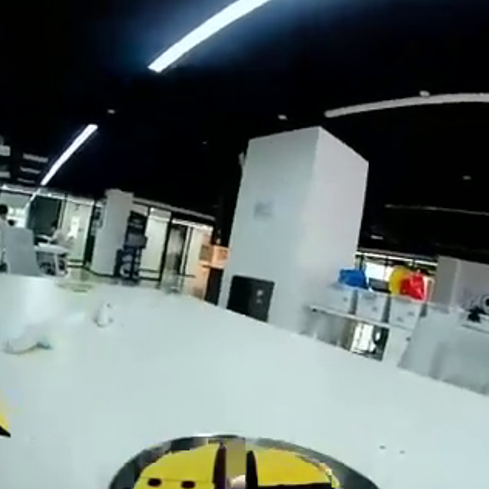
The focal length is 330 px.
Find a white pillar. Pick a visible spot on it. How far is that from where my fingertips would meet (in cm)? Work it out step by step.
Where the fingertips would meet: pixel (262, 424), depth ≈ 12.8 cm
White pillar: pixel (301, 193), depth ≈ 298.0 cm
Ahead = object depth − fingertip depth = 298.0 − 12.8 = 285.2 cm
Right of the fingertips ≈ 62.2 cm
Down from the fingertips ≈ -99.9 cm
Straight-line distance = √(ahead² + right² + down²) = √(285.2² + 62.2² + (-99.9)²) = 308.5 cm
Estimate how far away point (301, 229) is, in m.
2.93
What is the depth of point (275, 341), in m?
1.12
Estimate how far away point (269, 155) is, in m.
3.35
